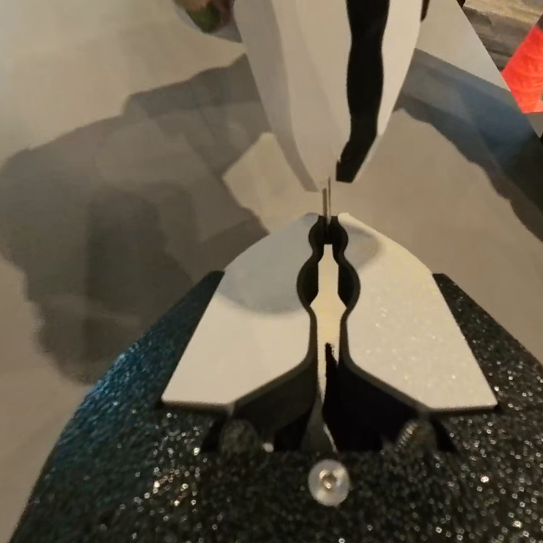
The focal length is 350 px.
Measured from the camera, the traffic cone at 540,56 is 121 centimeters away.
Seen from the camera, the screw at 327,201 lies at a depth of 13 centimeters.
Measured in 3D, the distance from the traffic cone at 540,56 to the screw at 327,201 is 178 centimeters.
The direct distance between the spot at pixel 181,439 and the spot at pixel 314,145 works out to 7 centimeters.
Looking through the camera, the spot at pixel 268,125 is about 24 centimeters away.
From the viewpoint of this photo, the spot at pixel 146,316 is 17 centimeters away.
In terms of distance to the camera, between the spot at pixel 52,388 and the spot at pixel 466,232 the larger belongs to the spot at pixel 466,232.
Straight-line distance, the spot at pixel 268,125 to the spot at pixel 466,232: 16 centimeters.
